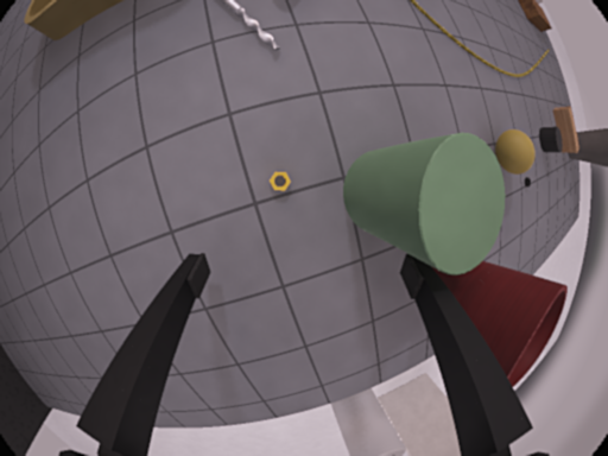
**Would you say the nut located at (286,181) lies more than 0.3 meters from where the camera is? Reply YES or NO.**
NO

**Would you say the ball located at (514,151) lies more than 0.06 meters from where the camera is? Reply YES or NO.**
YES

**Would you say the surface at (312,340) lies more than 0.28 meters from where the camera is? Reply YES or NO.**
NO

